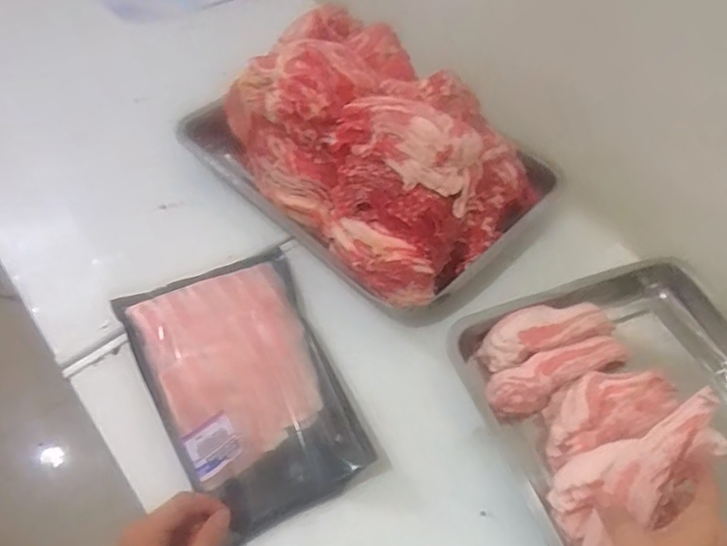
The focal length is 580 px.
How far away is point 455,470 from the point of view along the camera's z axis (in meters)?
0.583

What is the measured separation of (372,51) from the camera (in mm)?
747

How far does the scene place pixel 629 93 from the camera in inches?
40.83

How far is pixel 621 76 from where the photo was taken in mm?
1033

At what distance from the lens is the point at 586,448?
55.6 centimetres

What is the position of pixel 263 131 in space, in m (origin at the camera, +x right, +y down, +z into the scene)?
(-0.125, -0.178, 0.741)

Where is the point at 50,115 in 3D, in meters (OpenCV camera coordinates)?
(-0.609, -0.308, 1.163)

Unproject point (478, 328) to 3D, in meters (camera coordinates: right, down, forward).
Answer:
(0.130, 0.063, 0.648)

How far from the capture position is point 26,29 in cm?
108.7

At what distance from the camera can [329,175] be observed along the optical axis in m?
0.702

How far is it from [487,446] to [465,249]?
222 mm

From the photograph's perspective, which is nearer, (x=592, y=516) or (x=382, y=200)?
(x=592, y=516)

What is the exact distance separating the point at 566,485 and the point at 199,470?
0.344 m

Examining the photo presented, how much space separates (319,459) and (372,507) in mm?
70

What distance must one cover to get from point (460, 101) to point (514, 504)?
44.7cm

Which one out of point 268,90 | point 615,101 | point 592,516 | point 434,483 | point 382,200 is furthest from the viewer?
point 615,101

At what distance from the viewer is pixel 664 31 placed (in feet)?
3.212

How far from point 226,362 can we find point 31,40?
34.01 inches

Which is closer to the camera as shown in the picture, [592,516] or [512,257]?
[592,516]

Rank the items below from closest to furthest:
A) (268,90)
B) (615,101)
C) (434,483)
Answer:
(434,483) → (268,90) → (615,101)

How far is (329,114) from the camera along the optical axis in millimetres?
674

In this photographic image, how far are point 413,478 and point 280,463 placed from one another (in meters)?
0.133

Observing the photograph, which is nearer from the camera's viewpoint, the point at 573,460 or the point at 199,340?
the point at 573,460
